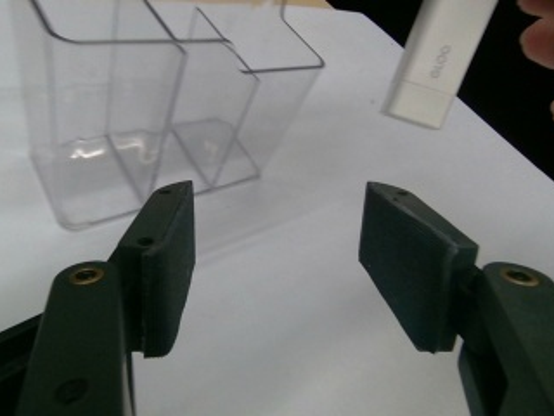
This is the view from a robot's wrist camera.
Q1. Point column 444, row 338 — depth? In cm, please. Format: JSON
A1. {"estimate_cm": 8.0}

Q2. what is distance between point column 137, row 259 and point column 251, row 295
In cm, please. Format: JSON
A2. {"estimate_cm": 12.6}

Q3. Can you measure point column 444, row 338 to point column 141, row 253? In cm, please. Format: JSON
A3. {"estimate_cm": 6.5}

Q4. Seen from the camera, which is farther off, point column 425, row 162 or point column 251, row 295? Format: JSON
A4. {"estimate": "point column 425, row 162"}

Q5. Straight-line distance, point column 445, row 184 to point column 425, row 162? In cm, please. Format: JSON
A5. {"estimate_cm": 2.7}

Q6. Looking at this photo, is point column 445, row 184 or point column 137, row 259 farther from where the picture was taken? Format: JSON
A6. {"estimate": "point column 445, row 184"}

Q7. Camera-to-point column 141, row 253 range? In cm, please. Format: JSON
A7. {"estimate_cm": 7.4}

